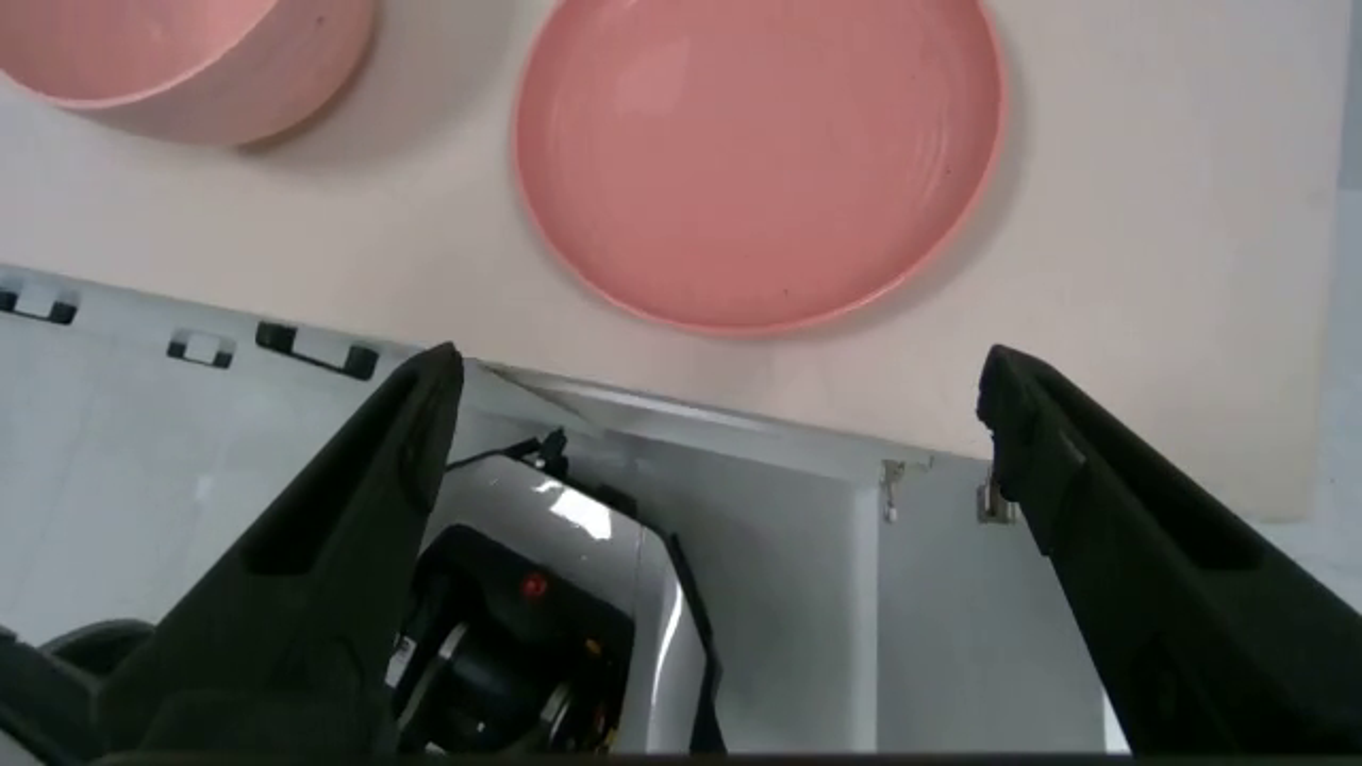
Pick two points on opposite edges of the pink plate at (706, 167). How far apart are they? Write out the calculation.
Real span ≈ 16.5 cm
Edge pixels: (518, 167), (990, 167)
Apparent span = 990 - 518 = 472 px
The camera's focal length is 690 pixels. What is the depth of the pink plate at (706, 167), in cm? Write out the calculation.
Distance from the camera = focal length * real span / apparent span = 690 * 16.5 / 472 = 24.1 cm
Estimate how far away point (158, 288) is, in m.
0.302
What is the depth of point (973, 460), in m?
0.225
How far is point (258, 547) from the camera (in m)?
0.079
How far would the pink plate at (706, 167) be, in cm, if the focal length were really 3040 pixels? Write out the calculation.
Distance from the camera = focal length * real span / apparent span = 3040 * 16.5 / 472 = 106.3 cm
